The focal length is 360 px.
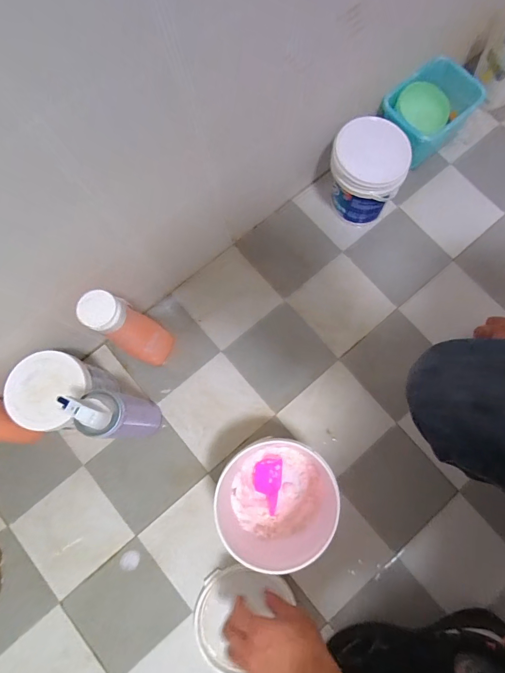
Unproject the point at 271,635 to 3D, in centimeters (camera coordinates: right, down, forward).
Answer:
(2.4, 34.8, 39.4)

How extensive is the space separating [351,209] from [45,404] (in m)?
0.597

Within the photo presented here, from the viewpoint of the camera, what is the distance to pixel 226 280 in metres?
0.718

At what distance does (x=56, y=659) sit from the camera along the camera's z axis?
0.567 m

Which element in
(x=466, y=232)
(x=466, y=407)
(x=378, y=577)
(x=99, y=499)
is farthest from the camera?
(x=466, y=232)

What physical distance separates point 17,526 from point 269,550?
44.1 cm

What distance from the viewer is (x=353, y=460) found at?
1.941 ft

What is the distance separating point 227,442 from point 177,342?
20.9 cm

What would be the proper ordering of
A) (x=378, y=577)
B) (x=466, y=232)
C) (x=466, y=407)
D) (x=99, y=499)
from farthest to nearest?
1. (x=466, y=232)
2. (x=99, y=499)
3. (x=378, y=577)
4. (x=466, y=407)

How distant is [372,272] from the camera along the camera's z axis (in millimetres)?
702

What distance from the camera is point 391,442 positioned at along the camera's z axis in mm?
596

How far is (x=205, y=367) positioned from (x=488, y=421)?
0.455 m

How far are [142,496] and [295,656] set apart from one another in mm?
355

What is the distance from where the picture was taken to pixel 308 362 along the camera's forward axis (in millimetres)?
666

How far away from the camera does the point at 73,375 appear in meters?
0.546

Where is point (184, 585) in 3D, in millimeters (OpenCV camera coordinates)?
(-105, 406, 574)

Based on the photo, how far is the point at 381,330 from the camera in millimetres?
643

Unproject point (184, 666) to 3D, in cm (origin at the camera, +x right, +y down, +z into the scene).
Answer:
(-10.3, 51.9, 54.5)

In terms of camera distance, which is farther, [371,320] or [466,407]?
[371,320]

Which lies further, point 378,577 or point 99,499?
point 99,499

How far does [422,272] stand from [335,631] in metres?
0.646

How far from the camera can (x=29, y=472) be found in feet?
2.331
